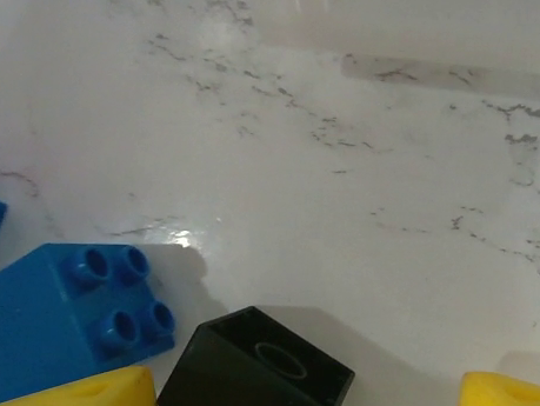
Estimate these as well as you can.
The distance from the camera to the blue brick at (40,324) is 4.0 in.
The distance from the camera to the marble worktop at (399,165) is 4.4 in.
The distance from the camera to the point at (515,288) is 4.0 in.
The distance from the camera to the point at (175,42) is 5.3 in.
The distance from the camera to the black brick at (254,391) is 3.4 in.
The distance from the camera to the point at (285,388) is 3.4 in.
